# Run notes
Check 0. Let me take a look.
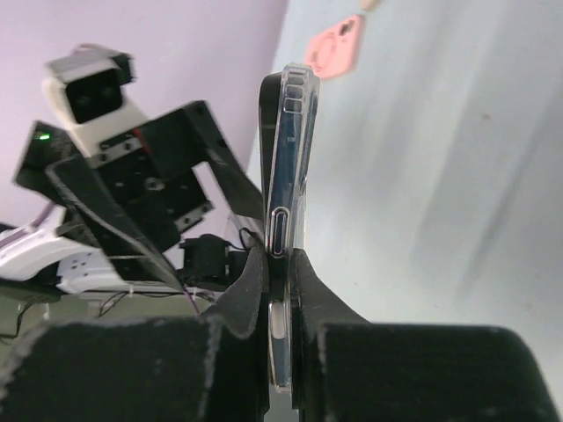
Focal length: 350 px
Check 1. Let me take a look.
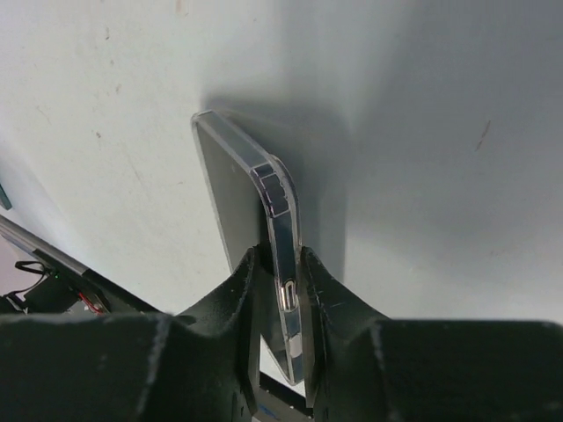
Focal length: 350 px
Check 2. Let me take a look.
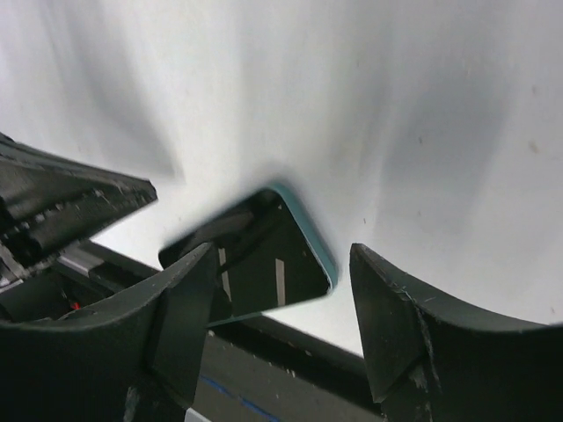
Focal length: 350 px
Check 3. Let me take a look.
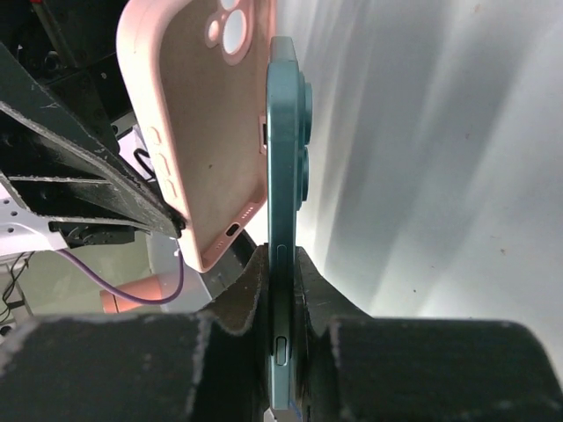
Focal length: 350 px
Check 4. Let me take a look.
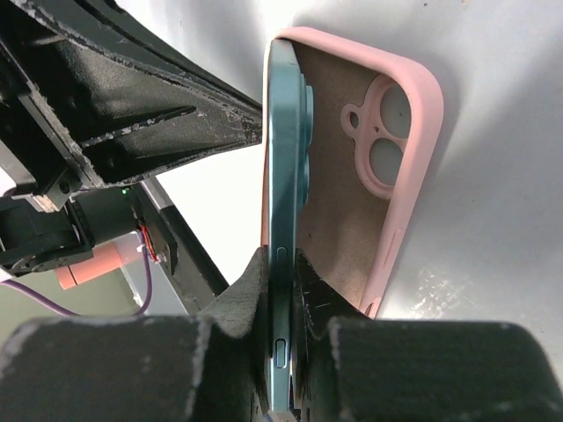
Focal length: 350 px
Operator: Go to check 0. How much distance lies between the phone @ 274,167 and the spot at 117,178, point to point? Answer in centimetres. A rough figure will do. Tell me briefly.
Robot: Roughly 19cm in a straight line.
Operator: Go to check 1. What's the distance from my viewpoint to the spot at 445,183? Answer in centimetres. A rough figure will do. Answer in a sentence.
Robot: I'd say 12cm.
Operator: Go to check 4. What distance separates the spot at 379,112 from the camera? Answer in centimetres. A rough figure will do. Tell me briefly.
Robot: Roughly 11cm from the viewpoint.
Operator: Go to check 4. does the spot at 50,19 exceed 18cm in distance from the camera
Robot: no
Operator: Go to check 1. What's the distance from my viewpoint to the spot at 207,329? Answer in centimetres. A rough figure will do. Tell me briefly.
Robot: Approximately 7cm.
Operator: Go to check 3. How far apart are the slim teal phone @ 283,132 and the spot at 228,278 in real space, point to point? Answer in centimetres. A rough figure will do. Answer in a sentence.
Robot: The distance is about 31cm.
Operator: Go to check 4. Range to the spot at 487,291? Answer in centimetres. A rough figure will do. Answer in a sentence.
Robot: The depth is 11cm.
